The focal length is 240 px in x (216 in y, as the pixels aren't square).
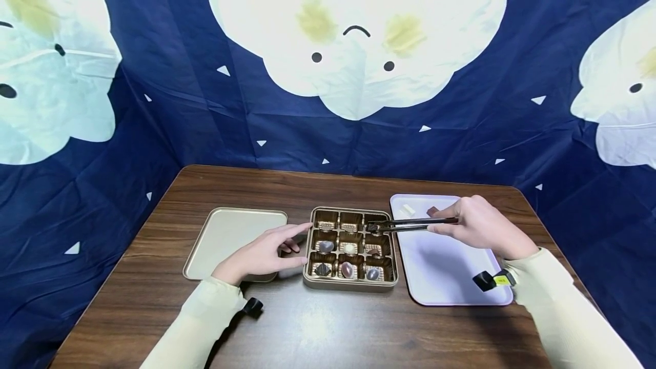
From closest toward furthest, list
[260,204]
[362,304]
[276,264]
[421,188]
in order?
[276,264] < [362,304] < [260,204] < [421,188]

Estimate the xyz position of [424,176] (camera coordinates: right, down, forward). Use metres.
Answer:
(0.262, -0.025, 0.712)

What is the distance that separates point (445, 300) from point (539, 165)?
488 millimetres

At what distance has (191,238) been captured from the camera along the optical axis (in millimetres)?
547

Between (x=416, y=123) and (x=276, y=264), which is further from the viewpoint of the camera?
(x=416, y=123)

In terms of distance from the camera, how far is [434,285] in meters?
0.515

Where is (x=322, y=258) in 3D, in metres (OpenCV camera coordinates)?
(-0.029, 0.175, 0.508)

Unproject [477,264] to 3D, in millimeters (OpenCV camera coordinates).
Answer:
(328, 208, 560)

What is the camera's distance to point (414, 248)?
573 millimetres

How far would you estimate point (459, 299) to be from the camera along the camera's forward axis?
0.495 meters

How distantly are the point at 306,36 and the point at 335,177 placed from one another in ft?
1.300

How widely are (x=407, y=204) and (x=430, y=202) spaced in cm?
6.9

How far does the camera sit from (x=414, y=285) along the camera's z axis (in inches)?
20.06

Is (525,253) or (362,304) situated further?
(362,304)

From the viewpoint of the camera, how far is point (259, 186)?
2.181ft

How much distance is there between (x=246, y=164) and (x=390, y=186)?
423 mm

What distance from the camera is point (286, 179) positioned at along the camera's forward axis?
0.694 m

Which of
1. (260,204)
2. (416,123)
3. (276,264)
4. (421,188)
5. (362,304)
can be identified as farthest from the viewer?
(421,188)

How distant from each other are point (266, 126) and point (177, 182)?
1.006 ft

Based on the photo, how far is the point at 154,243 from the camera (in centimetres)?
52.9

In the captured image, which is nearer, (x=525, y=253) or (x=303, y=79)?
(x=525, y=253)

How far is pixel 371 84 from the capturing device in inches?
18.26

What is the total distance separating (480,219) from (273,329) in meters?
0.413
